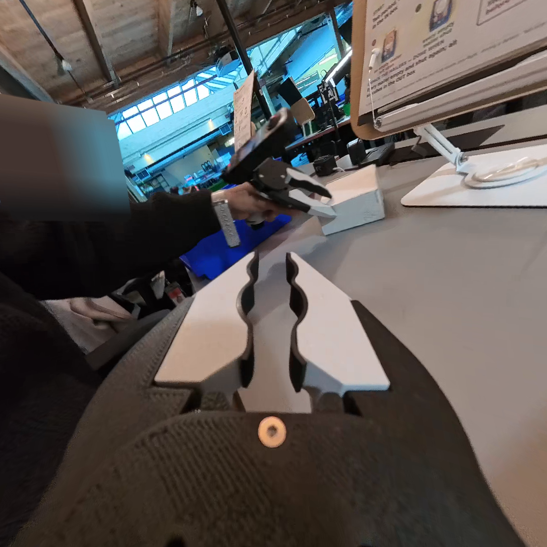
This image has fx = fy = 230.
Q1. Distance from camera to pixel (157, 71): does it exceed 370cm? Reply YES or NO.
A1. YES

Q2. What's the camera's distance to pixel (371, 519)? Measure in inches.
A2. 1.5in.

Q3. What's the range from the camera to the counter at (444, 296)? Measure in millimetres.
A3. The camera is 222mm from the counter at (444, 296).

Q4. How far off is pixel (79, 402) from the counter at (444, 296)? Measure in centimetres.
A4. 39.6cm or so.

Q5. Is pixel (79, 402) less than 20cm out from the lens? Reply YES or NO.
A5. NO

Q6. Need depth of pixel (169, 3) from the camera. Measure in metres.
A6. Approximately 3.532m.

